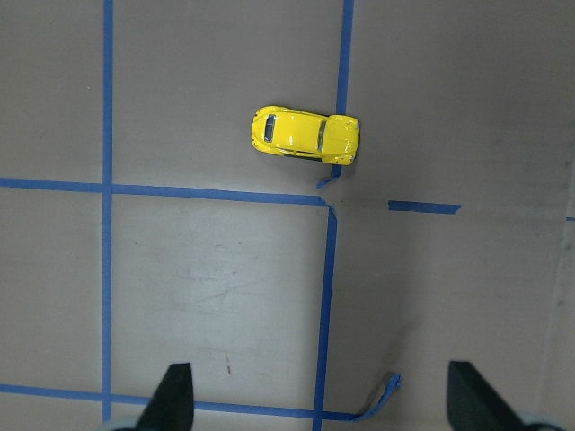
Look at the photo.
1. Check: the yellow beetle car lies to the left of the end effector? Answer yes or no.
Yes
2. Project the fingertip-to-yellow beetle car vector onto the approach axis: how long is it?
Approx. 24.5 cm
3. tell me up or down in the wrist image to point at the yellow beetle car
Up
